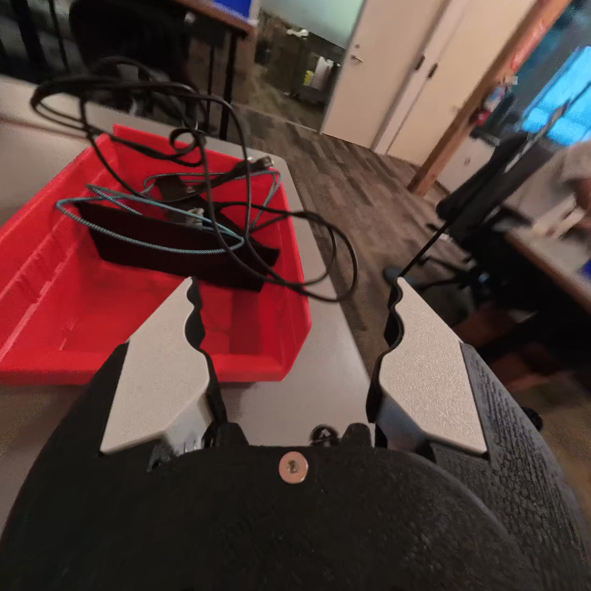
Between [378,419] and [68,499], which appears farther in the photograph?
[378,419]

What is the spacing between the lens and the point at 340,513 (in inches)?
1.73

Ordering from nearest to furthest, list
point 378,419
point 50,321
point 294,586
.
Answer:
1. point 294,586
2. point 378,419
3. point 50,321

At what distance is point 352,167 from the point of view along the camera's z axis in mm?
3183

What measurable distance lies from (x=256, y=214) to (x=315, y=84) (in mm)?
4077

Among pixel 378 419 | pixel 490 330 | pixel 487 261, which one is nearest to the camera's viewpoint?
pixel 378 419

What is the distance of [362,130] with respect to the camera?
3822 mm

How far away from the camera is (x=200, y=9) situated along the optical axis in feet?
3.77

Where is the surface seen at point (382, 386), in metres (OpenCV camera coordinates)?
(0.025, 0.026, 0.071)

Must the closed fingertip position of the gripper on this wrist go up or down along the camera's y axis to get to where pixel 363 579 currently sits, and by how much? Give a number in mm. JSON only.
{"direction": "down", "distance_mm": 56}

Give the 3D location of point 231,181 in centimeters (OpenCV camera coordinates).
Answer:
(-9.2, -16.5, 35.8)

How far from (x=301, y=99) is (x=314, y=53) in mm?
494

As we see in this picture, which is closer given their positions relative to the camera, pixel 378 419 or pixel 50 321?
pixel 378 419

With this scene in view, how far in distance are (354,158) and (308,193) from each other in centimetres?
169.4

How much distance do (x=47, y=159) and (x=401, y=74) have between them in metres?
4.48

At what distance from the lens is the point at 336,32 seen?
294.7 centimetres

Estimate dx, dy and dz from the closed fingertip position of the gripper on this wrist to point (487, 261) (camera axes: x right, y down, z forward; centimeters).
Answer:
(114.9, -19.2, 133.4)

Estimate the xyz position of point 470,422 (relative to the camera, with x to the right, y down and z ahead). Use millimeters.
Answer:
(44, 32, 62)

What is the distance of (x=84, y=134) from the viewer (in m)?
0.45

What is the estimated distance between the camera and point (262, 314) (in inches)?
12.07

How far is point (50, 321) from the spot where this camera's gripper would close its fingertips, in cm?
21.0

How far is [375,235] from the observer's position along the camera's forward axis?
2.14 m

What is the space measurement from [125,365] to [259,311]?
238 millimetres

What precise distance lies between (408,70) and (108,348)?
4711 millimetres

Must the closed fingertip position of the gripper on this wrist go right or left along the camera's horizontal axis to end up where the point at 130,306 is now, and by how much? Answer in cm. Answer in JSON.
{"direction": "left", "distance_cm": 17.6}

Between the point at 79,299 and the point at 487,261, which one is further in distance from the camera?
the point at 487,261

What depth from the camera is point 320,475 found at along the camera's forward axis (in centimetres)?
4.9
